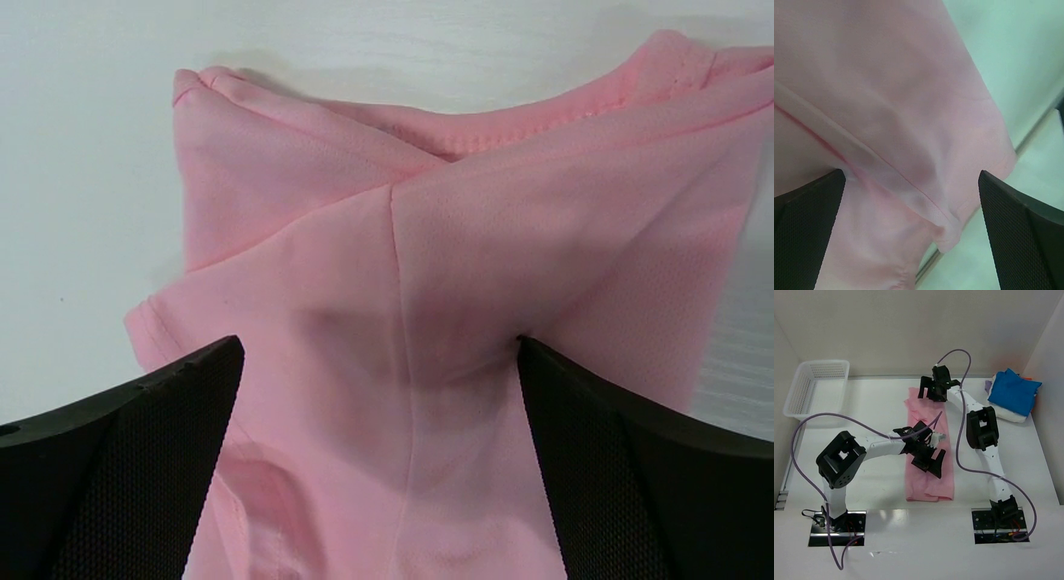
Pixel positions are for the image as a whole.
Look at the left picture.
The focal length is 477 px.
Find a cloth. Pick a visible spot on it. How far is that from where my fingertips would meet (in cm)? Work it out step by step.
Where the fingertips would meet: at (378, 347), depth ~ 14.9 cm
Cloth: at (483, 216), depth ~ 13.5 cm
Forward = object depth - fingertip depth = 13.5 - 14.9 = -1.4 cm
Right of the fingertips ~ 3.0 cm
Down from the fingertips ~ -3.9 cm
Distance = sqrt(forward**2 + right**2 + down**2) = sqrt((-1.4)**2 + 3.0**2 + (-3.9)**2) = 5.1 cm
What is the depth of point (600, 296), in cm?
13.6
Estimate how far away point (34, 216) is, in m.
0.227
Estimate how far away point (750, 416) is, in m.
0.133
